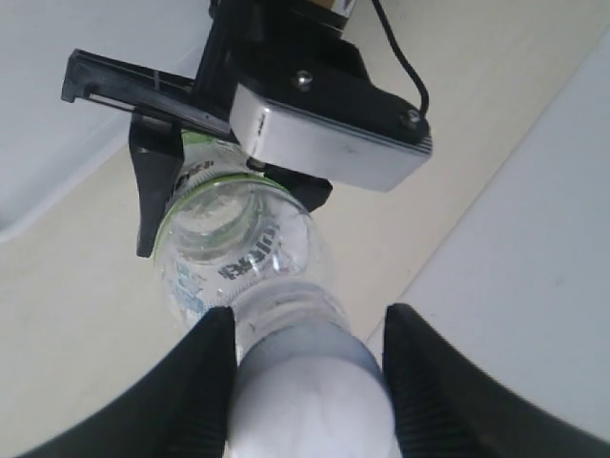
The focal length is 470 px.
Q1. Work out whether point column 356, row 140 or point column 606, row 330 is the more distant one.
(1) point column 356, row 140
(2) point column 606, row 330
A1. 2

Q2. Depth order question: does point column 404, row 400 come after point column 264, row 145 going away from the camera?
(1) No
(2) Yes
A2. 1

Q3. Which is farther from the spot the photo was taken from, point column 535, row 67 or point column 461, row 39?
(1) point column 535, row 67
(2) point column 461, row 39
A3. 1

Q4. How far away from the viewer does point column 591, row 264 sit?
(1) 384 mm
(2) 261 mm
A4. 1

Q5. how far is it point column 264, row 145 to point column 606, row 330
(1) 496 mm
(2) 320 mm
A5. 2

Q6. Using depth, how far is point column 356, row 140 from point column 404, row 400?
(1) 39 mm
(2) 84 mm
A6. 2

